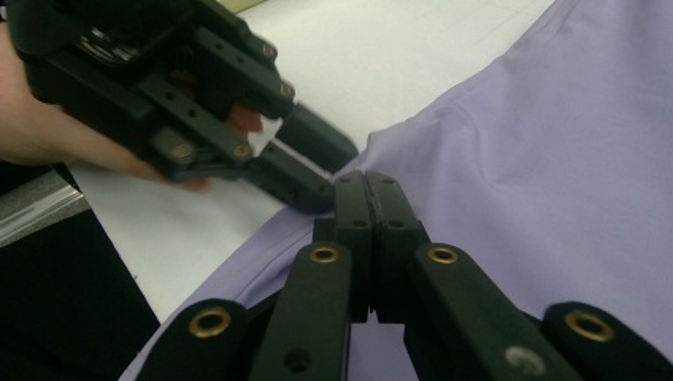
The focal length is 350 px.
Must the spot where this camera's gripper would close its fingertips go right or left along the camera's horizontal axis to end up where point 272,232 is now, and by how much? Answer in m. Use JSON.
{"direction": "left", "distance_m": 0.040}

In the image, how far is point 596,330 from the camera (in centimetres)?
5.7

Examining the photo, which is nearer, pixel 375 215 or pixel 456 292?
pixel 456 292

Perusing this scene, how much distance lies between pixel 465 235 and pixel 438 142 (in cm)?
5.8

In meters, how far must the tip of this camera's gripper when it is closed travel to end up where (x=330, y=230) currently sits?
0.028

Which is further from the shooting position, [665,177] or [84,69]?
[665,177]

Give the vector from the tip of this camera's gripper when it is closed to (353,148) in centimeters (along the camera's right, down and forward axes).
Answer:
(0.0, -2.7, 6.0)

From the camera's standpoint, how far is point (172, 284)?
0.159 m

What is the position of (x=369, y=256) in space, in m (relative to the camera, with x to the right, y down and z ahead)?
(0.008, 0.015, 0.080)

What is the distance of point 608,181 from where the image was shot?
0.563 ft

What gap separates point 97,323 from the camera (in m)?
0.259

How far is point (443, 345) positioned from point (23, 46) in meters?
0.150

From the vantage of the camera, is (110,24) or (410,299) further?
(110,24)

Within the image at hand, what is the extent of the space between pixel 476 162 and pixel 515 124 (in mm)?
40

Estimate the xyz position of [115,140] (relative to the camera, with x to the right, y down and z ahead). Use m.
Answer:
(-0.084, -0.019, 0.130)

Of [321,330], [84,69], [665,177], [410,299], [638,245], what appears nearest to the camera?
[321,330]

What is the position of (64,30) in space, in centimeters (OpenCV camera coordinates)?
(-9.4, -5.5, 11.9)

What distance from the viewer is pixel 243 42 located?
0.538 ft

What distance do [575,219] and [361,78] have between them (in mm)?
160

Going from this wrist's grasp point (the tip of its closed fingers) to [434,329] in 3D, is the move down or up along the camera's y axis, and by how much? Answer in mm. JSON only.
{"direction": "down", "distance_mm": 20}

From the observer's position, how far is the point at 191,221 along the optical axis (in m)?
0.181

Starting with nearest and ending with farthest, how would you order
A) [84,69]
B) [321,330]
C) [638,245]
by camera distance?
[321,330], [84,69], [638,245]

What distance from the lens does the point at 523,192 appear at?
17.1cm

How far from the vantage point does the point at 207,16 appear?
0.527 ft

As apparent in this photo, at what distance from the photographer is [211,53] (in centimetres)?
15.3

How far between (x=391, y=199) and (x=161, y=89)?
9.9 cm
